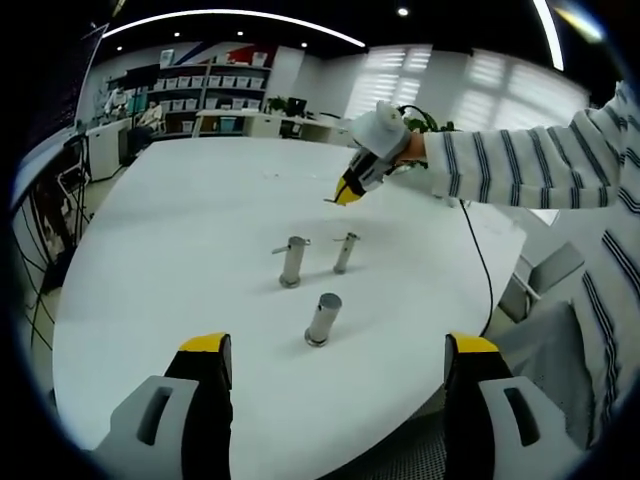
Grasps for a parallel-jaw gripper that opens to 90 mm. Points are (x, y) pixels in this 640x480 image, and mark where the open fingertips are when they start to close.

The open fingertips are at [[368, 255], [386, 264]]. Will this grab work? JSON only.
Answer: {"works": false, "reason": "misses"}

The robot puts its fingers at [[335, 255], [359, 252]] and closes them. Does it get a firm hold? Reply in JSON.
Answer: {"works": true}

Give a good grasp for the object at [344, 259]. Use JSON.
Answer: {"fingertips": [[336, 250], [356, 258]]}

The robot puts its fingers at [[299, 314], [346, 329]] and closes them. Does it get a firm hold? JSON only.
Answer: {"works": true}

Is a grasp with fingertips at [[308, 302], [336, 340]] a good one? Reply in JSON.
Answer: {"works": true}

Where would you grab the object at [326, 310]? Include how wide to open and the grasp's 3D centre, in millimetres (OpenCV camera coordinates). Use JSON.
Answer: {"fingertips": [[302, 312], [343, 329]], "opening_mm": 42, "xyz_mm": [-11, 73, 191]}

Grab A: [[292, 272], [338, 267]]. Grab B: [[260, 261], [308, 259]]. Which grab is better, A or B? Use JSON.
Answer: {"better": "B", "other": "slips"}

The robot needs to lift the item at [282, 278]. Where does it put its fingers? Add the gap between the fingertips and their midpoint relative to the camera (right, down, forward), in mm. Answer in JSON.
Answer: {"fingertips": [[251, 262], [316, 258]], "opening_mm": 81, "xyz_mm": [-58, 19, 245]}

